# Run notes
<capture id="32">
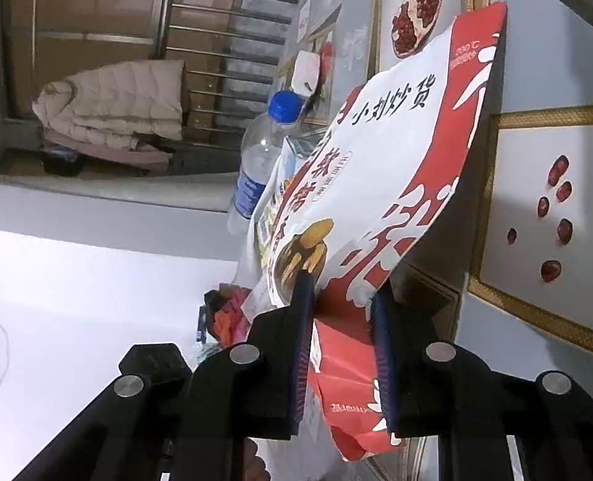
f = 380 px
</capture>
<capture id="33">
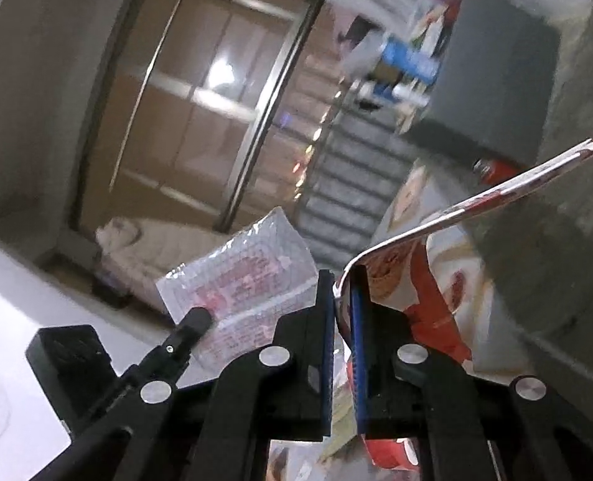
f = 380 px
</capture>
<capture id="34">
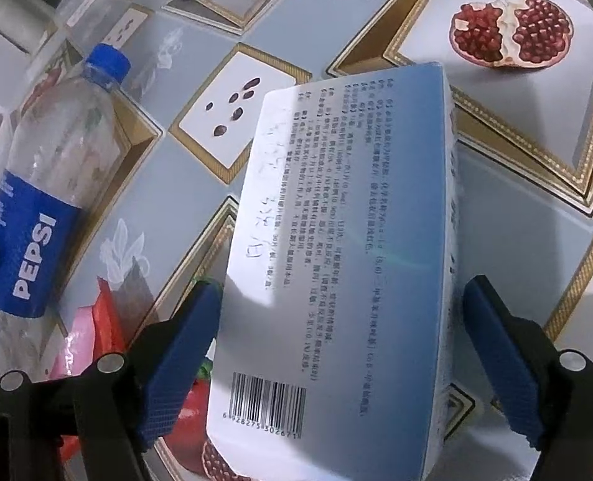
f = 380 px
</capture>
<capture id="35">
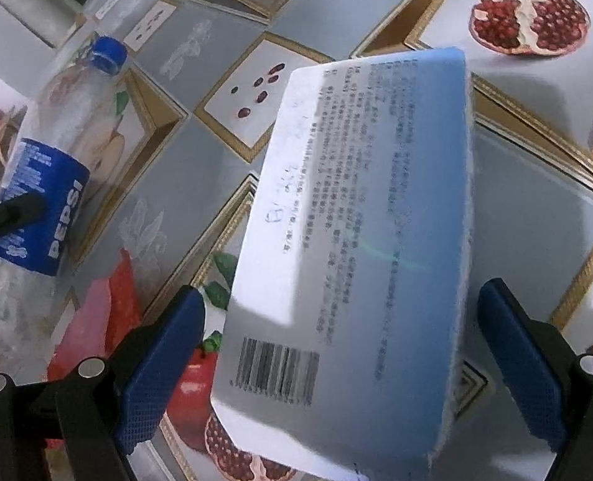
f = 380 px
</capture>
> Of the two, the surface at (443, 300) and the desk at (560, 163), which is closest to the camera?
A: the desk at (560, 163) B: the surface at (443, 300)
B
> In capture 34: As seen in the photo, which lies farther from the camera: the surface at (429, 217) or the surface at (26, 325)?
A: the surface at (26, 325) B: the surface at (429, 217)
A
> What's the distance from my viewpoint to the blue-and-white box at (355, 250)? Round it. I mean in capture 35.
4 in.
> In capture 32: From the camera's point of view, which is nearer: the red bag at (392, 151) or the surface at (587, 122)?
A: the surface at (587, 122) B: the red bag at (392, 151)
A
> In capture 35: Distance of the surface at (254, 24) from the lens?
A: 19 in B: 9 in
B
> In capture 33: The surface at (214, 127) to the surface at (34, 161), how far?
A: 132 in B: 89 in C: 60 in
C
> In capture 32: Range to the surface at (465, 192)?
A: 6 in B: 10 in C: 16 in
A
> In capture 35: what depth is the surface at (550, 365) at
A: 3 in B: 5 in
A
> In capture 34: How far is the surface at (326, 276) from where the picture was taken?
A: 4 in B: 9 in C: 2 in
A
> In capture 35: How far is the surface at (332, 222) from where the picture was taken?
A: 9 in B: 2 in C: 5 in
C
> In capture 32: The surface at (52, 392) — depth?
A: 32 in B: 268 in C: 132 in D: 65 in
D
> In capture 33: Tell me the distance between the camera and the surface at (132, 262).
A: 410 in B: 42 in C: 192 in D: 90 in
D
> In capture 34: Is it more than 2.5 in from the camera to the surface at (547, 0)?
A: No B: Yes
B
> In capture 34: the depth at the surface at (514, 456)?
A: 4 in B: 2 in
A
